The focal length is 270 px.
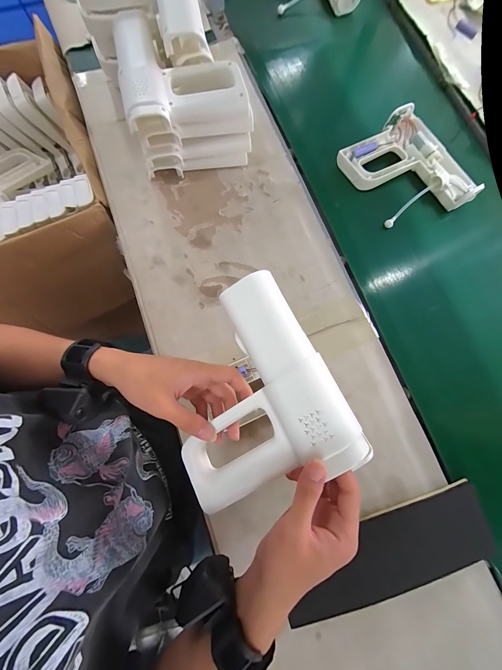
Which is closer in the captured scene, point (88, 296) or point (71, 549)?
point (71, 549)

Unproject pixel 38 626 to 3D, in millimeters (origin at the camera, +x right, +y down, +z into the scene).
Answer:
(-144, 197, 181)

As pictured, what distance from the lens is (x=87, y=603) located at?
0.21m

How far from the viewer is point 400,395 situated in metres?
0.41

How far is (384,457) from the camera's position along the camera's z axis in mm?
391

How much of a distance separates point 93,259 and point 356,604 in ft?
2.23

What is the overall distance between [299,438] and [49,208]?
57.5 cm

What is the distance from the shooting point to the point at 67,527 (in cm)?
23.2

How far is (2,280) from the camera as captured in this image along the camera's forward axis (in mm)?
463

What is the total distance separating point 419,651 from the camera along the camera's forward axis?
0.34 meters

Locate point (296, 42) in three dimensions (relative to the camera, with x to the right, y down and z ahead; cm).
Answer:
(11.7, -74.9, 68.6)

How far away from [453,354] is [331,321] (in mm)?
862

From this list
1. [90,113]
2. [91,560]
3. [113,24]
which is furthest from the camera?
[90,113]

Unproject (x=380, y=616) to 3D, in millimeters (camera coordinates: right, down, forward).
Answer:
(165, 357, 340)

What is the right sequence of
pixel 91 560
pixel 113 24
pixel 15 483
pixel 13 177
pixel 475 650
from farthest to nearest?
pixel 13 177 → pixel 113 24 → pixel 475 650 → pixel 91 560 → pixel 15 483

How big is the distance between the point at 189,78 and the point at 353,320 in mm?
453

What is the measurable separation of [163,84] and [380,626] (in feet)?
2.67

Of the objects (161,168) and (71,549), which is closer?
(71,549)

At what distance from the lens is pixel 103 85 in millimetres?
507

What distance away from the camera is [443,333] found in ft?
3.48

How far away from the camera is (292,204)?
0.47 meters

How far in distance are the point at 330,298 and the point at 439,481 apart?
308 mm

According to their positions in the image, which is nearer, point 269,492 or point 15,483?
point 15,483
